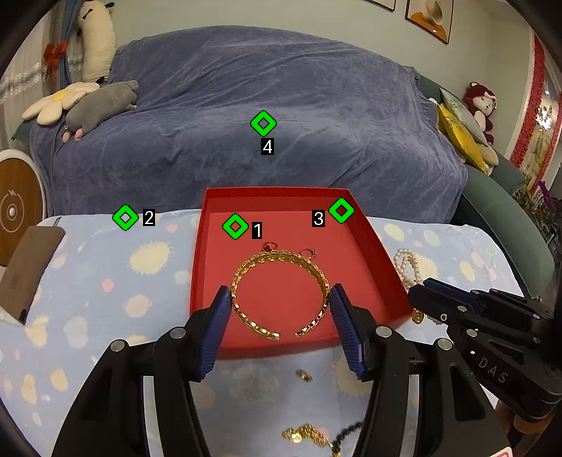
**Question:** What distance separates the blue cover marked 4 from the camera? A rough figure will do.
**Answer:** about 28 inches

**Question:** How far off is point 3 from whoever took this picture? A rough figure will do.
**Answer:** about 15 inches

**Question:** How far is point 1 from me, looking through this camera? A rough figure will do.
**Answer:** about 13 inches

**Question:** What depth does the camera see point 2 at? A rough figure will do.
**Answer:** about 12 inches

